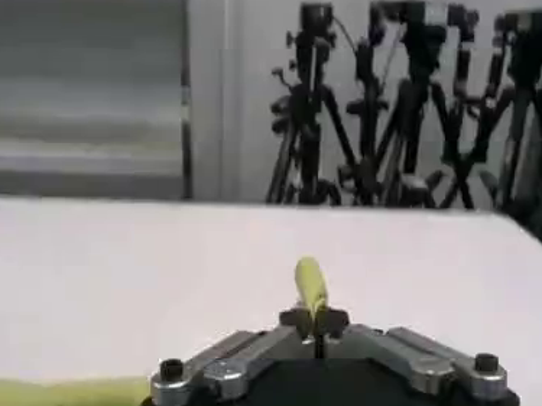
Query: Range to the spot at pixel (418, 318)? Measure in inches. A rough figure will do.
Result: about 14 inches
Query: Which one is more in the foreground, the spot at pixel (396, 114) or the spot at pixel (376, 226)?
Result: the spot at pixel (376, 226)
Query: How far is the spot at pixel (376, 226) from the spot at pixel (536, 16)? Measure in inches. A rough figure will do.
Result: about 33 inches
Query: Report the depth value at the spot at pixel (536, 16). Measure in inches. A rough figure will do.
Result: about 42 inches
Query: what depth is the spot at pixel (116, 291) at
Measure in inches. A rough figure will do.
Result: about 15 inches
Query: Tell me how far into the scene the spot at pixel (499, 276) sits, measured from the camera. Measure in inches. A rough figure will do.
Result: about 17 inches
Query: At what distance from the camera does the spot at pixel (536, 135) appear? Measure in inches. A rough figure will do.
Result: about 47 inches
